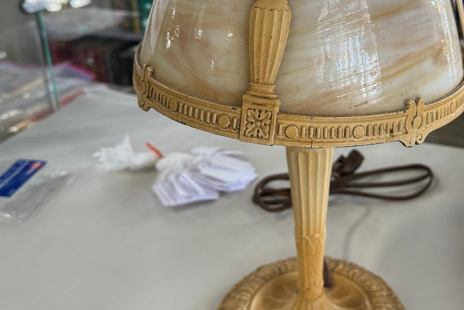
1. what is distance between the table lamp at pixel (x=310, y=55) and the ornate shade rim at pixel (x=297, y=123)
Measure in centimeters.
Close to 4.3cm.
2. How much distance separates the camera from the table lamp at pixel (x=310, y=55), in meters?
About 0.453m from the camera.
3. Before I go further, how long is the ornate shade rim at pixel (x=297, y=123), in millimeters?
Roughly 199mm.
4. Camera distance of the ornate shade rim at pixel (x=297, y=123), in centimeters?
I'd estimate 45.5cm.
